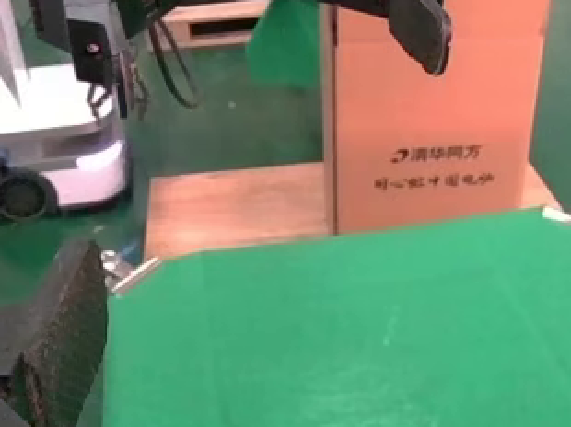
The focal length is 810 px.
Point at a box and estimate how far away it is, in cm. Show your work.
Location: (426, 133)
Edge pixels: (322, 80), (539, 71)
Span in pixels = sqrt((539 - 322)**2 + (80 - 71)**2) = 217 px
True span ~ 42.3 cm
Depth = focal length * true span / span in pixels = 810 * 42.3 / 217 = 157.9 cm
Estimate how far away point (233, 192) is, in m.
2.238
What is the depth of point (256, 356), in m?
0.839
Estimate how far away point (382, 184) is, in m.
1.685
